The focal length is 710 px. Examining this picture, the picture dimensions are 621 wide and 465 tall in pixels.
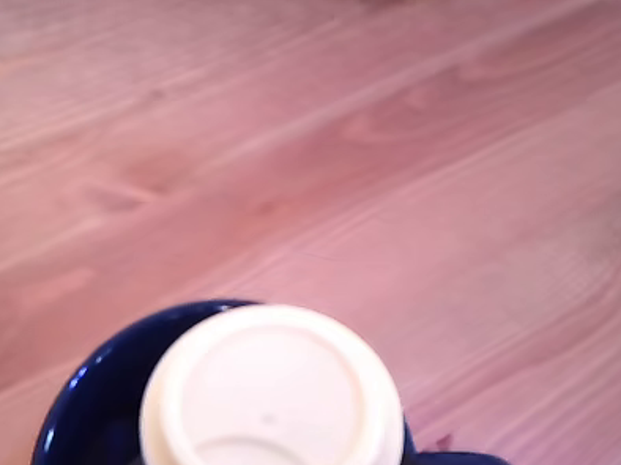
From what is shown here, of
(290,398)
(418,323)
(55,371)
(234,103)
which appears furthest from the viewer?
(234,103)

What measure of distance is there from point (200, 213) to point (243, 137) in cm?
4.4

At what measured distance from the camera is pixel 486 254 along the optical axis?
297 millimetres

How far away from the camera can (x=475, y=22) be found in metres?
0.370

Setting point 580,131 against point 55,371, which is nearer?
point 55,371

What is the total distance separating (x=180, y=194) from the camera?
0.960 ft

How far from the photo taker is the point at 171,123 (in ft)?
1.023

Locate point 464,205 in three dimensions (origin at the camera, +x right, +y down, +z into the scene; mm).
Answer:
(64, -11, 309)

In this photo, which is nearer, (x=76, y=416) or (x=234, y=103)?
(x=76, y=416)

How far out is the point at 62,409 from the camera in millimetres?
145

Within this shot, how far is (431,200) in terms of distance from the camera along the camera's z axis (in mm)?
308

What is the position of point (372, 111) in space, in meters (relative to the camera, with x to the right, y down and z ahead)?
(0.028, -0.055, 0.331)

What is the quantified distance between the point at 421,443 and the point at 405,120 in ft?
0.485

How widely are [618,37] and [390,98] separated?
12.6 cm

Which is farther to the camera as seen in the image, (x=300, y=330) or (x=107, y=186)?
(x=107, y=186)

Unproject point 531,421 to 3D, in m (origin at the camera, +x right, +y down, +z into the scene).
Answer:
(0.079, 0.068, 0.261)

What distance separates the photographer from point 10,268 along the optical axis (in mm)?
263

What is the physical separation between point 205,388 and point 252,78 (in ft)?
0.827

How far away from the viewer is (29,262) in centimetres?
26.6

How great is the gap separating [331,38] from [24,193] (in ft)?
0.535

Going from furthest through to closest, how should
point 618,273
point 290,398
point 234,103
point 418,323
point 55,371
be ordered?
point 234,103
point 618,273
point 418,323
point 55,371
point 290,398

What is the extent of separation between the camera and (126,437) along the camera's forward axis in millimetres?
171
